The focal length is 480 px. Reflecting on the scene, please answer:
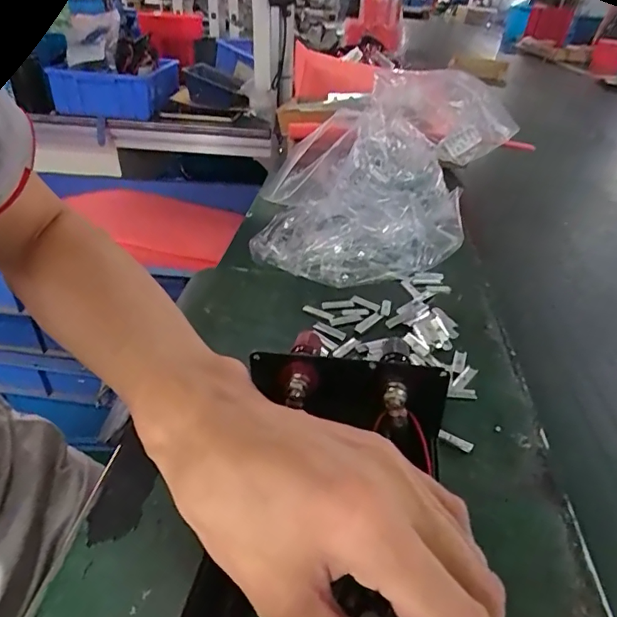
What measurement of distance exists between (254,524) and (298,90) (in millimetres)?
926

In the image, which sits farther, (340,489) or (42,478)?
(42,478)

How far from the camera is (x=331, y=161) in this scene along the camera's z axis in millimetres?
643

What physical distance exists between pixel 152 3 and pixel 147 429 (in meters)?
2.349

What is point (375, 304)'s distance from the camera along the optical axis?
0.450 m

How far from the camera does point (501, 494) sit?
0.954ft

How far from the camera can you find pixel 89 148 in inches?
37.60

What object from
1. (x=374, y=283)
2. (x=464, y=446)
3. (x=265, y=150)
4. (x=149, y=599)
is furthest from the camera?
(x=265, y=150)

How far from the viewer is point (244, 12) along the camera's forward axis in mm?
1761

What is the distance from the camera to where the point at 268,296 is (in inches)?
19.80

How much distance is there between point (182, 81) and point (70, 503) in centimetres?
88.5

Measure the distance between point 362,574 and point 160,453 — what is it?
89mm

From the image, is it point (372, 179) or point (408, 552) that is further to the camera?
point (372, 179)

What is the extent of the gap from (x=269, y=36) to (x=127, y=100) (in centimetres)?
30.0

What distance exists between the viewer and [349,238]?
1.689ft

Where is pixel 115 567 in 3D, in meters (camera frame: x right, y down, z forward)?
(-0.101, 0.135, 0.250)

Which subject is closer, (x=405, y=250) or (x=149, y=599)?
(x=149, y=599)

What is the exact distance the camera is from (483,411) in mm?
352

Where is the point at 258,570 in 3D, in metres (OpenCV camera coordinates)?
(-0.017, 0.089, 0.164)

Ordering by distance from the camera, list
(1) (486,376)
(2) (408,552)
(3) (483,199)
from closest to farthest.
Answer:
(2) (408,552) → (1) (486,376) → (3) (483,199)

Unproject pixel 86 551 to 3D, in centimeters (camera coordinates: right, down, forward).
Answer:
(-11.8, 12.9, 25.5)

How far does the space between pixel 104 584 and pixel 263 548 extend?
5.37 inches

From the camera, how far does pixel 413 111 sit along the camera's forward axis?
53.0 cm
